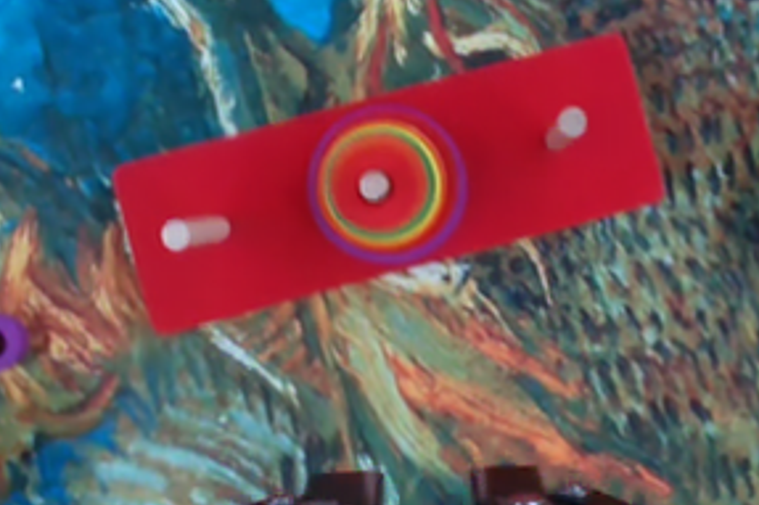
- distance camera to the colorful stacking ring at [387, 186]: 341 mm.
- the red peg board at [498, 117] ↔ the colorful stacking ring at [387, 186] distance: 69 mm.
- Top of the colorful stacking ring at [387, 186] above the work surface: 66 mm.
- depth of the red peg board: 396 mm.
